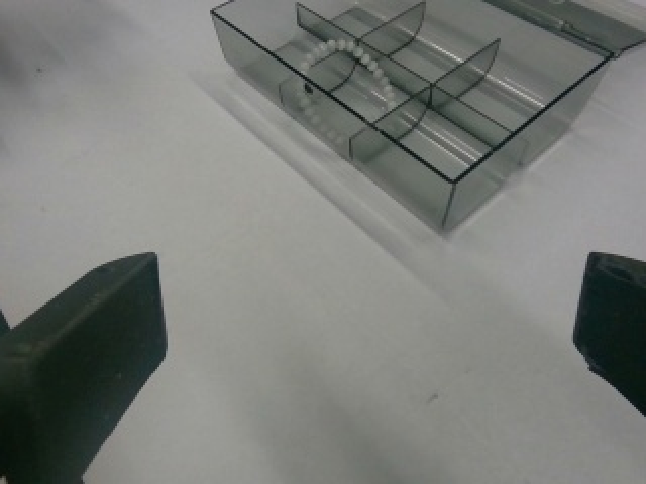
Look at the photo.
[INFO] range pixel (174, 434) to the compartment box seen at (499, 152): 17.7 cm
[INFO] the compartment box seen at (499, 152) distance from lens: 18.7 cm
[INFO] pixel (552, 93) depth estimate: 26.0 cm
[INFO] pixel (328, 305) z distance from camera: 19.8 cm
